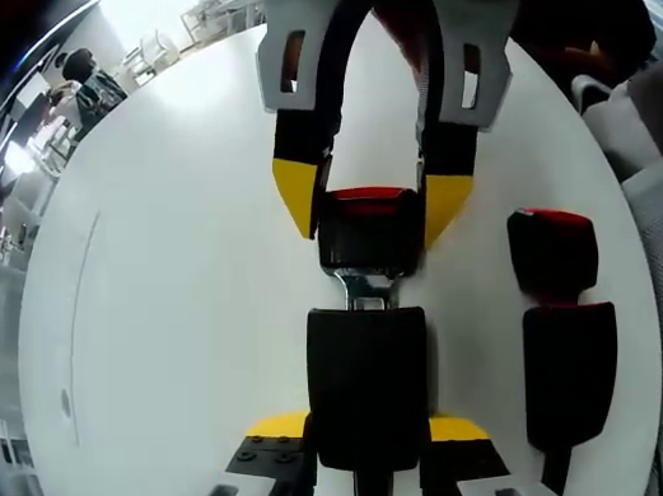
distance camera the spot at 391,314
Measure in cm.
=> about 10.3 centimetres
The spot at 234,216 or the spot at 250,330: which one is nearer the camera?
=> the spot at 250,330
Tell me the distance between the camera and the spot at 253,349. Measure in cm.
=> about 14.1 centimetres
Is the separation between the spot at 331,239 and the camera under 20 centimetres? (Y/N)
=> Y
what is distance of the spot at 290,450 to the camera
Measure in cm.
=> about 6.7 centimetres
What's the camera's distance to the spot at 339,341 in cm?
=> about 10.2 centimetres
